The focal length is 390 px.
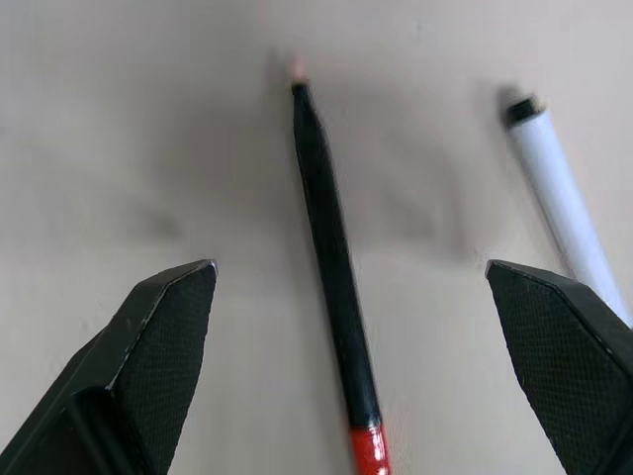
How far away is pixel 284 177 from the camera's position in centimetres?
10.8

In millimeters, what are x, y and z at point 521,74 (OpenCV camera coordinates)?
(56, -46, 106)

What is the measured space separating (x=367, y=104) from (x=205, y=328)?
2.84 inches

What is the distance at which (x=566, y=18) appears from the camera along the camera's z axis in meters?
0.10

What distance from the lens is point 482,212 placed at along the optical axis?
0.361 ft

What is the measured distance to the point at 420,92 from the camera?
0.11 meters

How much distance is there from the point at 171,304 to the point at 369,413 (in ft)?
0.21

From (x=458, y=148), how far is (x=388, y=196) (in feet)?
0.08

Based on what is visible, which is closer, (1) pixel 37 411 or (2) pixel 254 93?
(1) pixel 37 411

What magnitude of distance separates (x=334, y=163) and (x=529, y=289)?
0.06 metres

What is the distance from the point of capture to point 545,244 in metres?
0.11

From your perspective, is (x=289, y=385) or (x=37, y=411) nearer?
(x=37, y=411)

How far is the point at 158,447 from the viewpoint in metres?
0.07

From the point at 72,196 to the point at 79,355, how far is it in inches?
2.38

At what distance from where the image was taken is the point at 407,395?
113 millimetres

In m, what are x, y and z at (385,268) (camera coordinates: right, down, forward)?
(0.019, 0.008, 0.111)

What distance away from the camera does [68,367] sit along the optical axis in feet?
0.20

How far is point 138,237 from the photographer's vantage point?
0.355 feet

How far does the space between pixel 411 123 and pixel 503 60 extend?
0.03 meters

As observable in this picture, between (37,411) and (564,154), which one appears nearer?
(37,411)

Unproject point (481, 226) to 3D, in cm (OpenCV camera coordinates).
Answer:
(4.7, -0.4, 11.0)
